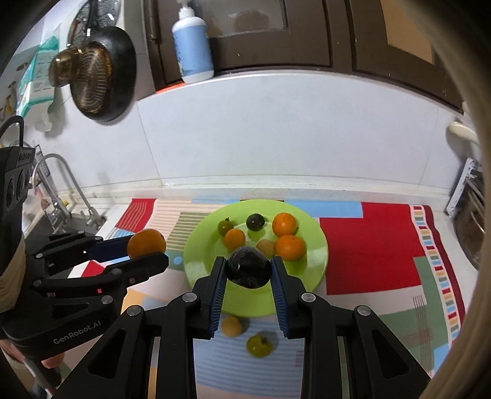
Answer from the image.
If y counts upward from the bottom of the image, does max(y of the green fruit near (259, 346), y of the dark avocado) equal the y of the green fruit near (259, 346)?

no

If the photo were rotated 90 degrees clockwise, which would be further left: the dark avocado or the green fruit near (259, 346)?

the green fruit

